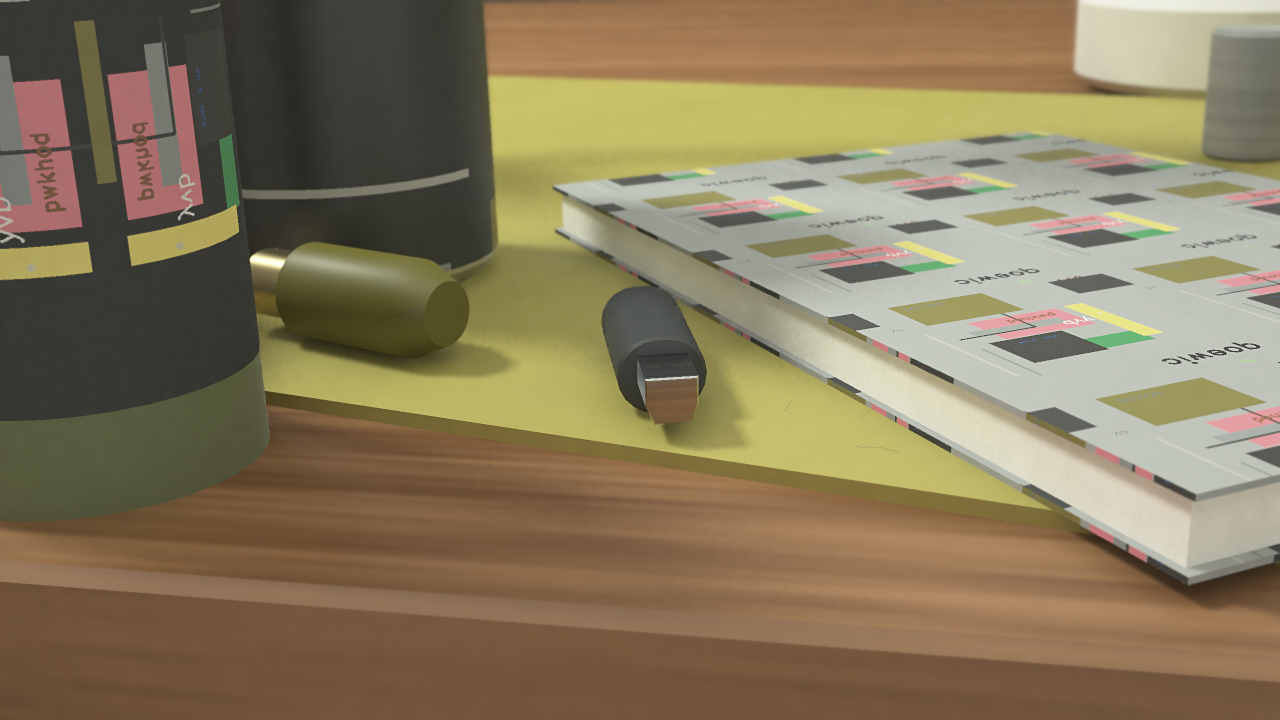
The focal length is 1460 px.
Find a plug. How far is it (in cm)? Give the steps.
Position in the image: (361, 298)
Edges: (350, 345), (365, 250)
Apparent span = √((365 - 350)² + (345 - 250)²) = 96 px
Real span ≈ 1.7 cm
Distance = focal length × real span / apparent span = 1460 × 1.7 / 96 = 25.9 cm
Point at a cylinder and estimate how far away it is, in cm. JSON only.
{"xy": [1243, 95], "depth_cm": 40.3}
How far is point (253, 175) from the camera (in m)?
0.285
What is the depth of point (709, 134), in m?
0.485
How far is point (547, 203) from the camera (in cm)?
38.7
